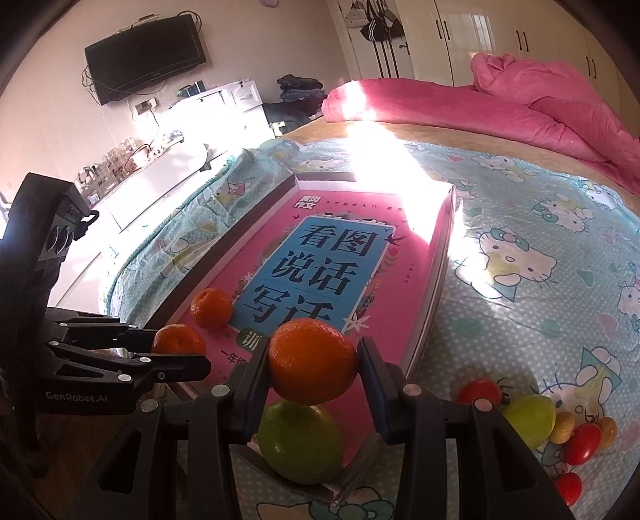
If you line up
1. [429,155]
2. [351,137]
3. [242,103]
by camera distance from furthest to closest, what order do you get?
[242,103]
[351,137]
[429,155]

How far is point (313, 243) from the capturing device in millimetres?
259

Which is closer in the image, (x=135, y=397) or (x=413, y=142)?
(x=135, y=397)

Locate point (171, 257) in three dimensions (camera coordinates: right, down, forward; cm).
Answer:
(-22.0, -3.5, 32.3)

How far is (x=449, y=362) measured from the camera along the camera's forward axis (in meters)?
0.146

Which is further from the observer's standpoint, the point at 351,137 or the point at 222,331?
the point at 351,137

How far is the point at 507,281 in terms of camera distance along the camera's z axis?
0.172m

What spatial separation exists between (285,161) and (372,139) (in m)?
0.203

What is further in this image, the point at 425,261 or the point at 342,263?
the point at 342,263

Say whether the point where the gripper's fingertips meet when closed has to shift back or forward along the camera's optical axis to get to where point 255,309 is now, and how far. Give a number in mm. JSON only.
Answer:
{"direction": "forward", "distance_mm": 85}

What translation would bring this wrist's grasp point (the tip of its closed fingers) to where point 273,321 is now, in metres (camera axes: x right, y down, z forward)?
(-0.038, -0.002, 0.071)

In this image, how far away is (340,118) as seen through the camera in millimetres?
700

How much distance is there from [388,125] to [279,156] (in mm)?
341

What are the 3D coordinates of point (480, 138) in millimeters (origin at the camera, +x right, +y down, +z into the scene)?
(370, -321, 396)

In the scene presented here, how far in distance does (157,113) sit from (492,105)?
1.590 m

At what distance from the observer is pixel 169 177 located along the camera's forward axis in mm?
963

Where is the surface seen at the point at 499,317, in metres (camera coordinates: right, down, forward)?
(0.144, 0.030, 0.153)

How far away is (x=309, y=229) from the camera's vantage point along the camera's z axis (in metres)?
0.277

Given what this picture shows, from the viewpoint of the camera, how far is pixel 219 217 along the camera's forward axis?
372 mm

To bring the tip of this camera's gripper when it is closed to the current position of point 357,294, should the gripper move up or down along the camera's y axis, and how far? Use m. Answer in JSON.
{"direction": "up", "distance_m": 0.025}

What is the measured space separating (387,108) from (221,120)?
1022 mm

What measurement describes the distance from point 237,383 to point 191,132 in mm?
1464

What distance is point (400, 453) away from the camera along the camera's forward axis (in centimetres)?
11.6

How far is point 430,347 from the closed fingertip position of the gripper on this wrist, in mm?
85

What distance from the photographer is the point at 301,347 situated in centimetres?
10.4

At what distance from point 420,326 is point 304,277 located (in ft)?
0.367

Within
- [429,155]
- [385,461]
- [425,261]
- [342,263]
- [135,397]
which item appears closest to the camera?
[135,397]
